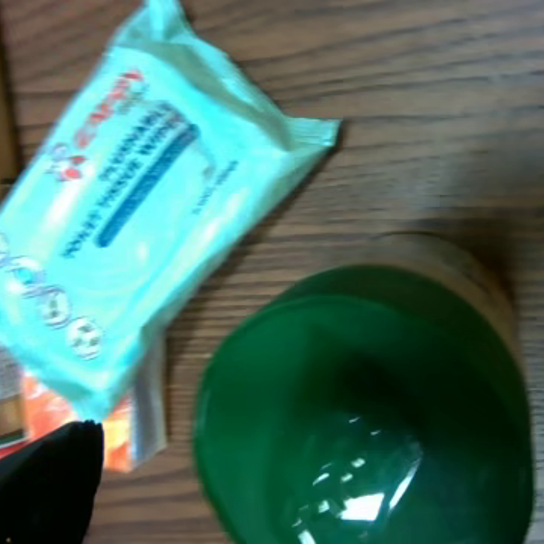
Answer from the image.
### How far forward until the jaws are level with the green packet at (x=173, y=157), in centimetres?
8 centimetres.

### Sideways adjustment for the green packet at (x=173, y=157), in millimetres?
52 millimetres left.

